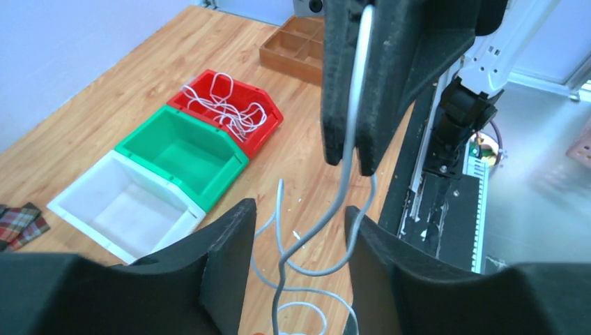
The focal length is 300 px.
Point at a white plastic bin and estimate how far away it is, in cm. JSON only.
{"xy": [132, 211], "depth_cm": 50.5}
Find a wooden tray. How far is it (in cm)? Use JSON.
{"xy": [302, 55], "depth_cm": 74.8}
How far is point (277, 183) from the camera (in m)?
0.548
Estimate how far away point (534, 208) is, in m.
0.526
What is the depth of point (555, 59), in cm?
69.2
